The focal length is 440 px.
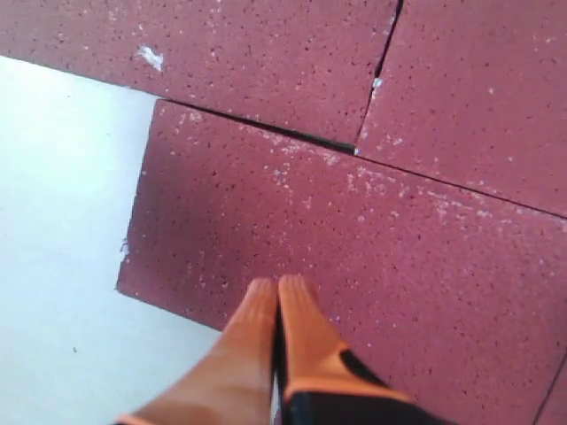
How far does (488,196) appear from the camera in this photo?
21.2 cm

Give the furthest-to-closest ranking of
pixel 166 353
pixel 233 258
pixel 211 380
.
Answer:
1. pixel 166 353
2. pixel 233 258
3. pixel 211 380

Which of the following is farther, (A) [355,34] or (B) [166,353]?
(B) [166,353]

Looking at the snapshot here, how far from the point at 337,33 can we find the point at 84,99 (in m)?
0.186

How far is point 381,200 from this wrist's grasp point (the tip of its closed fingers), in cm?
11.8

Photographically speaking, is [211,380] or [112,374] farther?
[112,374]

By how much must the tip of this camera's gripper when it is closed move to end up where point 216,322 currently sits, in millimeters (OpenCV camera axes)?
(-38, 43, 136)

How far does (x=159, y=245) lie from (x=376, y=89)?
0.150m

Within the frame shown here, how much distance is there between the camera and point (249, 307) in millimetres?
96

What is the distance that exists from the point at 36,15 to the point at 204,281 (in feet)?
0.594

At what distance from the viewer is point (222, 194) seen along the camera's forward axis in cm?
24.1

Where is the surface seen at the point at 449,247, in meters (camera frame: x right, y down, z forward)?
(0.083, 0.027, 0.218)

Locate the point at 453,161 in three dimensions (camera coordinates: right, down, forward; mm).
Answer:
(83, -16, 213)

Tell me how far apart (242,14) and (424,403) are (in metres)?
0.225

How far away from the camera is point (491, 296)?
0.217 metres

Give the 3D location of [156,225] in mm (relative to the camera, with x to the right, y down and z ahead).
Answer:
(-74, 18, 256)

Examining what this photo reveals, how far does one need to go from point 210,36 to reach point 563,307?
0.727ft

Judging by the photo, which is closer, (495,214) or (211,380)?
(211,380)

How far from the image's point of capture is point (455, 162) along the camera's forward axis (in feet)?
0.698

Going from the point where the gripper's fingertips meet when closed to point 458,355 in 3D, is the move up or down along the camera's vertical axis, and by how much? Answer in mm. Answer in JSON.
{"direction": "down", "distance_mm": 51}

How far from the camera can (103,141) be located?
30.4 centimetres

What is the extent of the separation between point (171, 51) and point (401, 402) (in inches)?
8.54

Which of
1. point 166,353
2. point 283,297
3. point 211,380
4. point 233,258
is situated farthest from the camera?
point 166,353

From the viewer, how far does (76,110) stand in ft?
1.002

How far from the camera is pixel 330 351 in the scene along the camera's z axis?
0.263 ft

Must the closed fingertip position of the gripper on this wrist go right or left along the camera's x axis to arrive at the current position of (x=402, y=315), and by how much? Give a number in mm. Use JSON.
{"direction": "right", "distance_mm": 63}

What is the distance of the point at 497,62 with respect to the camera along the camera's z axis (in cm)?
20.2
